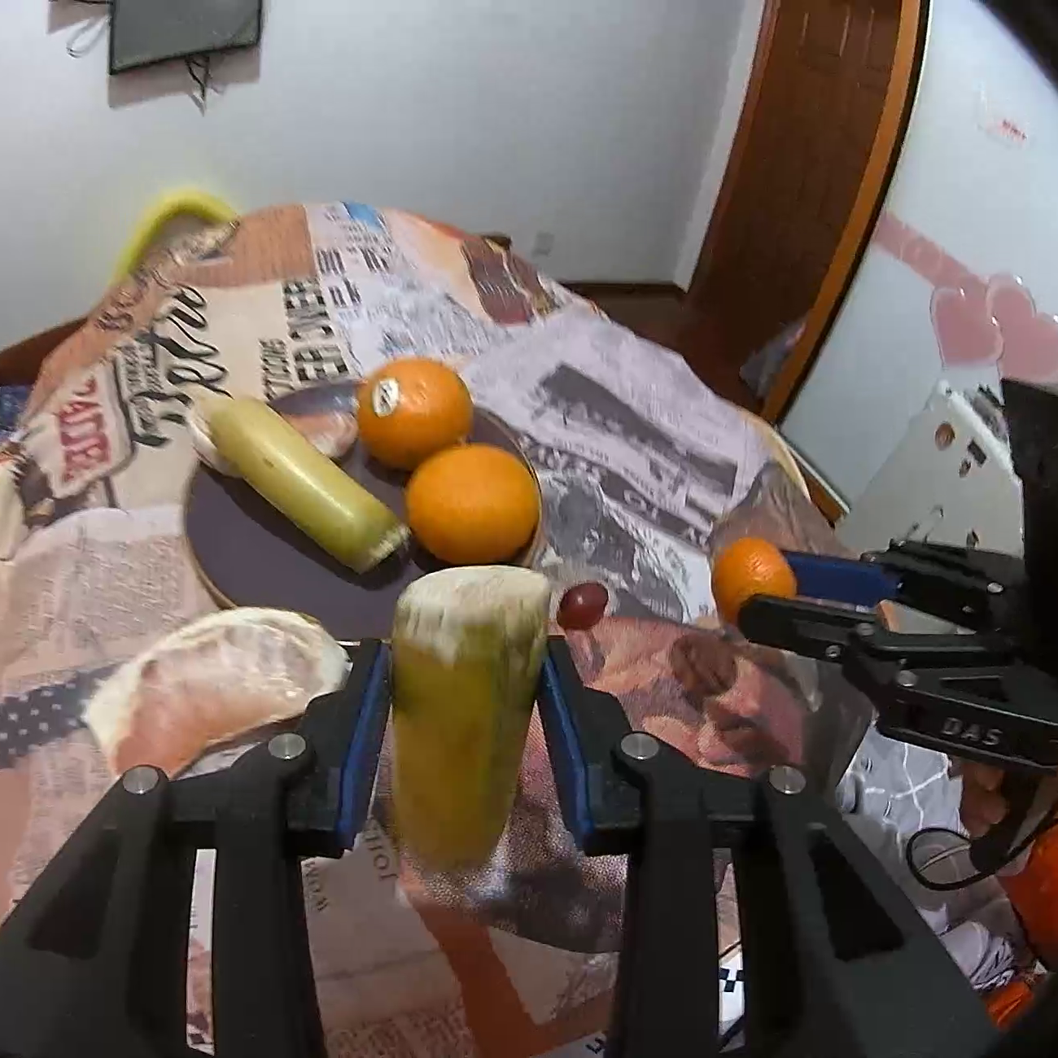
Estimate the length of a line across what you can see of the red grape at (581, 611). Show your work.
True span: about 2.5 cm
Endpoints: (576, 630), (590, 580)
Span in the image = sqrt((590 - 576)^2 + (630 - 580)^2) = 52 px
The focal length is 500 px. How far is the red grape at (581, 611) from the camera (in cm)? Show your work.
Depth = focal length * true span / span in the image = 500 * 2.5 / 52 = 24.0 cm
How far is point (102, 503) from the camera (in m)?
0.230
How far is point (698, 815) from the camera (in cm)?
5.8
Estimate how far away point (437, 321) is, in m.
0.431
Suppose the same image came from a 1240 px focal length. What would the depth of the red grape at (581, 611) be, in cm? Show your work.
Depth = focal length * true span / span in the image = 1240 * 2.5 / 52 = 59.6 cm
